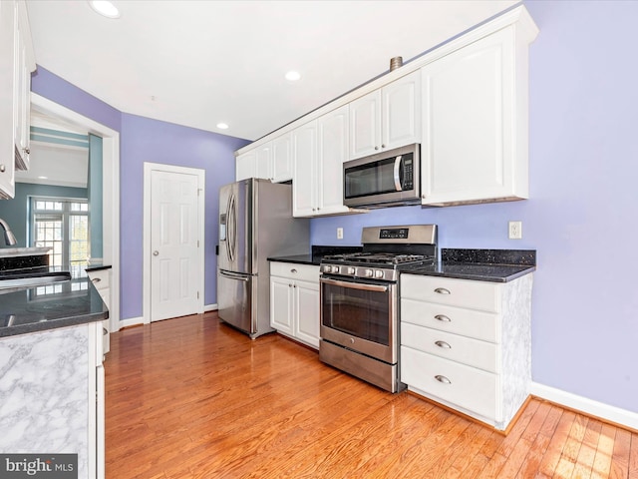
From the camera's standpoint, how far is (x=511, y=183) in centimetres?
195

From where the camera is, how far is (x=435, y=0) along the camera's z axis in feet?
6.76

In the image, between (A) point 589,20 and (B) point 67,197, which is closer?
(A) point 589,20

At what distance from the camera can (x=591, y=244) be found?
1.92 meters

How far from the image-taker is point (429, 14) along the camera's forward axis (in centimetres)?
220

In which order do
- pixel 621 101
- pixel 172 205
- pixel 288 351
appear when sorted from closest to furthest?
pixel 621 101, pixel 288 351, pixel 172 205

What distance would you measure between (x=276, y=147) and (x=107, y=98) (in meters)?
1.93

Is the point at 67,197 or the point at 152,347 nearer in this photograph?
the point at 152,347

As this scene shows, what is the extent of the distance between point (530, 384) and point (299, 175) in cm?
277

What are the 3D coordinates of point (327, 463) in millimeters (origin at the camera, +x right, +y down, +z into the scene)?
(42, 1119, 1565)

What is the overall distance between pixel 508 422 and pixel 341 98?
281 centimetres

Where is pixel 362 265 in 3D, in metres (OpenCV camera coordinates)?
(0.33, 0.20, 2.38)

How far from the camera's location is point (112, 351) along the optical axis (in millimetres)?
3061

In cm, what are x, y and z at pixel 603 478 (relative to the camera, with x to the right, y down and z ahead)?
(131, 110, 145)

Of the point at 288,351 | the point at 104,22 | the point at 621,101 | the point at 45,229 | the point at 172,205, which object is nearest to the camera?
the point at 621,101

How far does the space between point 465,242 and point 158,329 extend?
11.5 ft

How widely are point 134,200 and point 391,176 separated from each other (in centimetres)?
326

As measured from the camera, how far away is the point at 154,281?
410 cm

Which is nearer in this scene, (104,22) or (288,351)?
(104,22)

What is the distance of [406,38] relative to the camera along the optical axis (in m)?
2.47

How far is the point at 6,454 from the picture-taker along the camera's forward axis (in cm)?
88

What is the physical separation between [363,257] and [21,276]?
2.28 m

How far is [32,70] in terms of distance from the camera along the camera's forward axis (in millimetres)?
2564
